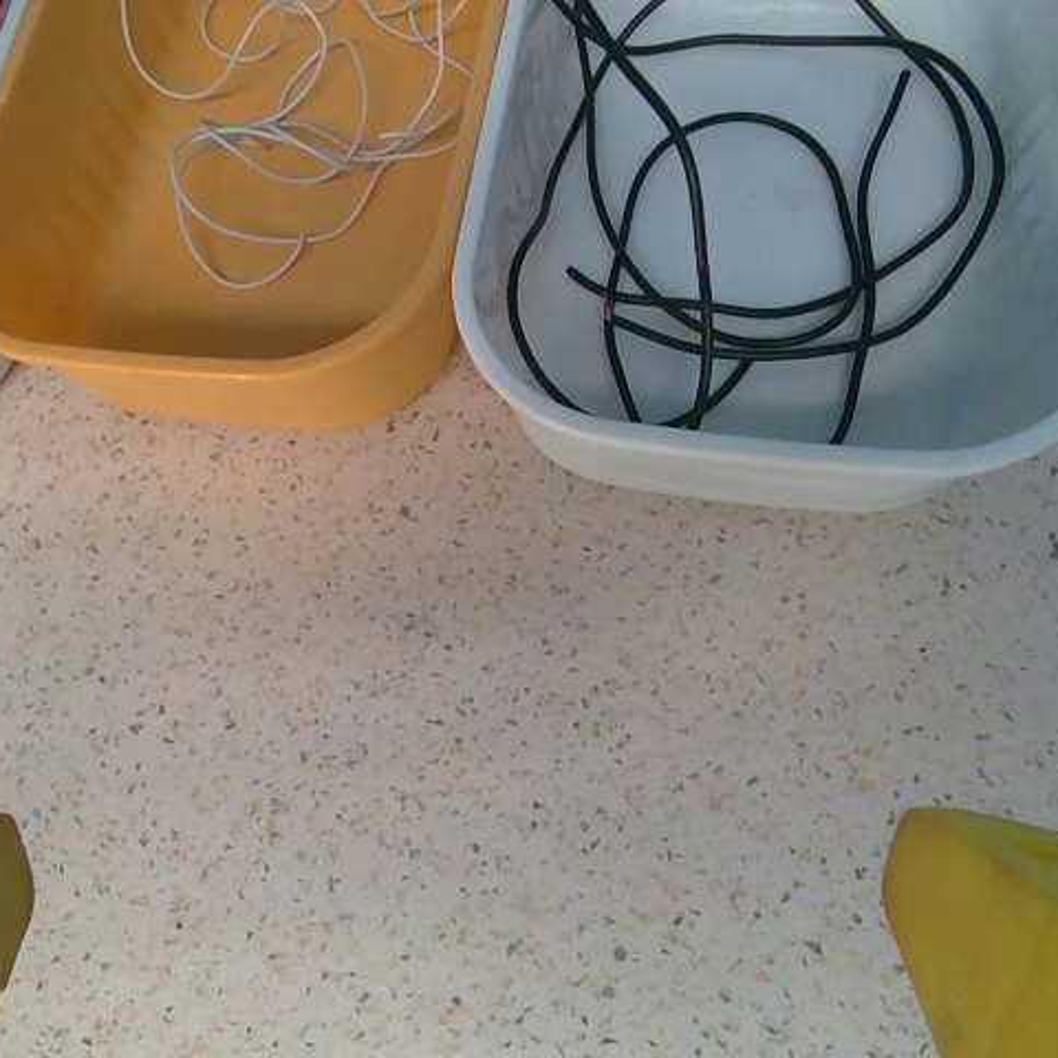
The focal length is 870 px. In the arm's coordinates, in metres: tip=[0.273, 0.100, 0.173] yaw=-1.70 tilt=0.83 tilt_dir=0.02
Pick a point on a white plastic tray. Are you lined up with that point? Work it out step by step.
White plastic tray: at (1028, 342)
Where the gripper would land if lowered straight down: (547, 858)
Gap right in the image: about 0.138 m
Gap up in the image: about 0.129 m
Image right, in the arm's axes = (cos(yaw), sin(yaw)) = (cos(-1.70), sin(-1.70)) = (-0.129, -0.992)
Image up, in the arm's axes = (-sin(yaw), cos(yaw)) = (0.992, -0.129)
Move = gap right * image right + gap up * image up = 0.138 * (-0.129, -0.992) + 0.129 * (0.992, -0.129) = (0.110, -0.154) m
New position = tip + move = (0.273, 0.100) + (0.110, -0.154) = (0.383, -0.054) m
Distance to move = sqrt(0.110^2 + (-0.154)^2) = 0.189 m
Lined up (within 0.02 m)? 0.189 >= 0.02, so no
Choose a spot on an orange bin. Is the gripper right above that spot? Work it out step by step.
Orange bin: at (69, 274)
Where the gripper would land if lowered straight down: (547, 858)
Gap right in the image: about -0.161 m
Gap up in the image: about 0.197 m
Image right, in the arm's axes = (cos(yaw), sin(yaw)) = (cos(-1.70), sin(-1.70)) = (-0.129, -0.992)
Image up, in the arm's axes = (-sin(yaw), cos(yaw)) = (0.992, -0.129)
Move = gap right * image right + gap up * image up = -0.161 * (-0.129, -0.992) + 0.197 * (0.992, -0.129) = (0.216, 0.134) m
New position = tip + move = (0.273, 0.100) + (0.216, 0.134) = (0.489, 0.234) m
Distance to move = sqrt(0.216^2 + 0.134^2) = 0.254 m
Lined up (within 0.02 m)? 0.254 >= 0.02, so no
